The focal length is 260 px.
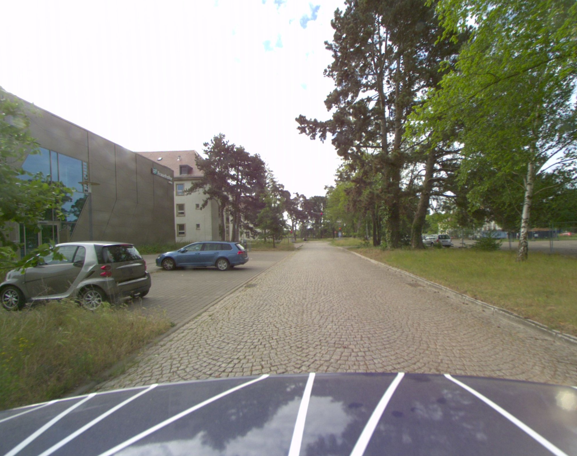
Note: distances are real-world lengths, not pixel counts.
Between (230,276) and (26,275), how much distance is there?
8430 millimetres

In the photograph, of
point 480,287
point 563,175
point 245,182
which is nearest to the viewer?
point 480,287

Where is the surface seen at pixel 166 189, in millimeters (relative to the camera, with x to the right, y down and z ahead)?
(-14167, -4480, 32840)

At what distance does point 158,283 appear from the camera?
10560mm

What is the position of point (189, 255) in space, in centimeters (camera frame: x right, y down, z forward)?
(-474, 135, 1331)

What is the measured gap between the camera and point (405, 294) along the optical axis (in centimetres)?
715

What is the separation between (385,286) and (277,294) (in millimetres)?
3614

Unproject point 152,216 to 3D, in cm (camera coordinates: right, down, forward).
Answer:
(-1448, -117, 2992)

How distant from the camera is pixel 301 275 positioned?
37.4 feet

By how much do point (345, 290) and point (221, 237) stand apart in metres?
44.7

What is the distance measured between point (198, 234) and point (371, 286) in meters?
42.1

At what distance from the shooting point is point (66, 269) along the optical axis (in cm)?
619

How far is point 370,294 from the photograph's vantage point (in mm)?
7285

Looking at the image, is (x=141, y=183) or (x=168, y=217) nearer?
(x=141, y=183)

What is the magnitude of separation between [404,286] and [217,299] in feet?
19.8

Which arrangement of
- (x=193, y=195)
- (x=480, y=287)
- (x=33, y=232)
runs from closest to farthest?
1. (x=33, y=232)
2. (x=480, y=287)
3. (x=193, y=195)

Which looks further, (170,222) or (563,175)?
(170,222)

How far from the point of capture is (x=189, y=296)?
833 cm

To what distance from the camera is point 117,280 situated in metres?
6.37

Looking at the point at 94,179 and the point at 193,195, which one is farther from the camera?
the point at 193,195

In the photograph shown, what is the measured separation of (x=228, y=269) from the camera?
13.2 meters

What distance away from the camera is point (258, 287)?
9588 millimetres

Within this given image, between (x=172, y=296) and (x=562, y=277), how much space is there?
37.8ft
